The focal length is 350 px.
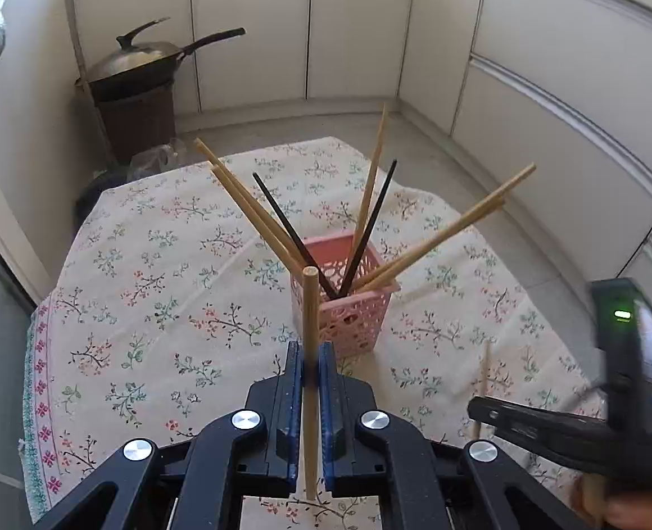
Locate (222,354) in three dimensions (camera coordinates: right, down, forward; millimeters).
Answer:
(-102, 89, 326)

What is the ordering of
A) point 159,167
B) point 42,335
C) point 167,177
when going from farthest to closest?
point 159,167
point 167,177
point 42,335

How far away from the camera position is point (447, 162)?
1.15 meters

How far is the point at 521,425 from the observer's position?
0.491 ft

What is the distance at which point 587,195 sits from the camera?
2.096ft

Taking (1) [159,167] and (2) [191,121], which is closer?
(1) [159,167]

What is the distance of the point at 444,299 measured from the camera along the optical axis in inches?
15.48

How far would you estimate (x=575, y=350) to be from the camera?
2.108 ft

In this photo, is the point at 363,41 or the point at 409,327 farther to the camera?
the point at 363,41

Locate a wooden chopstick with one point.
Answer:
(309, 327)

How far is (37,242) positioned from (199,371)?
1.828ft

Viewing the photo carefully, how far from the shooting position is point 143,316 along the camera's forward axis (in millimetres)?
346

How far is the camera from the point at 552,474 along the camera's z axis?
0.797 ft

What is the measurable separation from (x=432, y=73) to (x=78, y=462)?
1.37 metres

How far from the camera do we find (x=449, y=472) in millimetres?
68

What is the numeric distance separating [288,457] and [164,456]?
0.104 ft

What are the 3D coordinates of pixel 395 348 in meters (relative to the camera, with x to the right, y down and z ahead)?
(0.072, 0.085, 0.346)

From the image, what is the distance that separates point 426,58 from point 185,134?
0.94 meters
